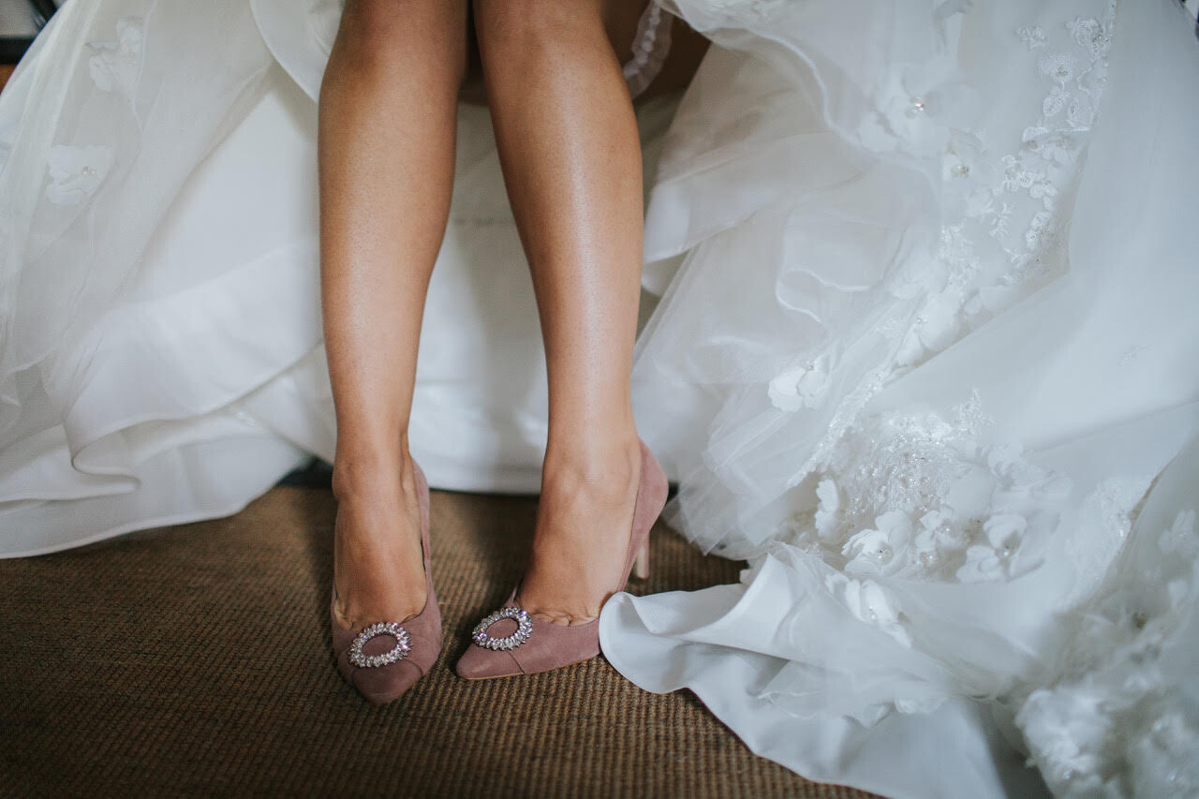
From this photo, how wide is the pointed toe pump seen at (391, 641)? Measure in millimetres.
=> 84
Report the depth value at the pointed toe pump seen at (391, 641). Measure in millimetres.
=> 609
